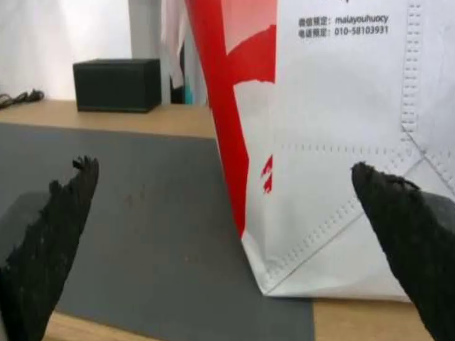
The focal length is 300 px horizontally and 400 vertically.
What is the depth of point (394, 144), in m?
0.219
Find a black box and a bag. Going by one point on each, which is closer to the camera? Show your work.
Black box: pixel (112, 84), depth ≈ 78.5 cm
Bag: pixel (347, 55), depth ≈ 21.4 cm
Depths: 21.4 < 78.5
Answer: bag
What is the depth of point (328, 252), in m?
0.246
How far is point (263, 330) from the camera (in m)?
0.252
